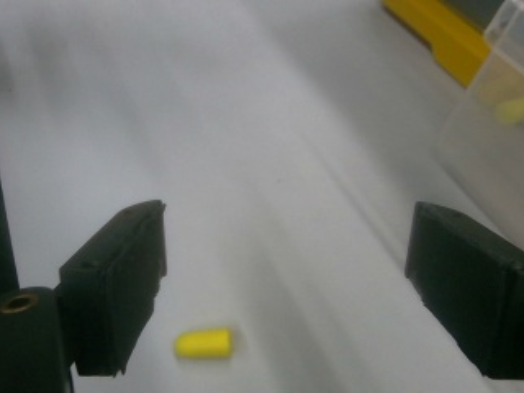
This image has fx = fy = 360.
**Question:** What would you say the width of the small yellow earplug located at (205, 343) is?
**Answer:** 1.1 cm

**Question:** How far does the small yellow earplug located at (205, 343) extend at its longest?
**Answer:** 2.5 cm

